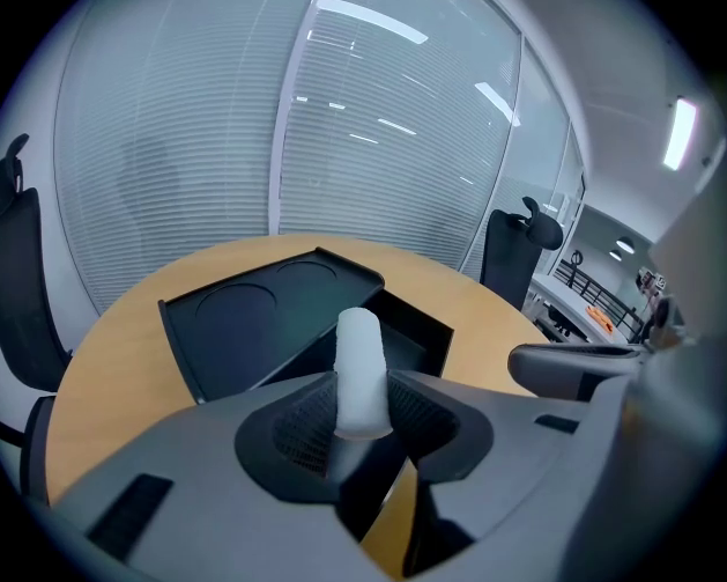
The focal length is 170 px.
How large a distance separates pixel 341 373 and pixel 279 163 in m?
0.614

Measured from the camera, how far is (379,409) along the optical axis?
8.8 centimetres

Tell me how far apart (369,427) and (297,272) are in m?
0.197

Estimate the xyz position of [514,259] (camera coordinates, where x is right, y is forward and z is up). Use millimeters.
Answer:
(706, 659, 145)

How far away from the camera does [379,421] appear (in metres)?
0.084

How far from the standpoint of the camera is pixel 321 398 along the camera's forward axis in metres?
0.076

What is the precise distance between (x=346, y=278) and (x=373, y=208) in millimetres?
537

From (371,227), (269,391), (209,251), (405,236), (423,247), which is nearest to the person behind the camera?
(269,391)

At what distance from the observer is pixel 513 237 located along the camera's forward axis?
621mm

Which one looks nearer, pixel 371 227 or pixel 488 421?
pixel 488 421

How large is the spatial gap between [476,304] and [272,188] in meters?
0.699

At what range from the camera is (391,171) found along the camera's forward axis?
23.54 inches

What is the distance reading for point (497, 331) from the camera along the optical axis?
0.329 metres

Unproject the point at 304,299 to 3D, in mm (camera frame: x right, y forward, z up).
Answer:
(-64, 183, -9)

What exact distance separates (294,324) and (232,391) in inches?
2.92

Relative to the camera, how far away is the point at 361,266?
10.11 inches

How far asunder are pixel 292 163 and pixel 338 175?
158 mm

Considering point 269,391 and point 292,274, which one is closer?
point 269,391

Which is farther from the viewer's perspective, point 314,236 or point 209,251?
point 314,236

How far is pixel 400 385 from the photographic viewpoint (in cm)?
8.2

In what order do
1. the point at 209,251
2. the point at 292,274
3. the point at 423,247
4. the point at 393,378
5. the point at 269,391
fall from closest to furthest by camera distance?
the point at 269,391 → the point at 393,378 → the point at 292,274 → the point at 209,251 → the point at 423,247

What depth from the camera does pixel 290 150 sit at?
439mm

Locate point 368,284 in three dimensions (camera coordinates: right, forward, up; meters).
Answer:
(0.006, 0.236, 0.009)
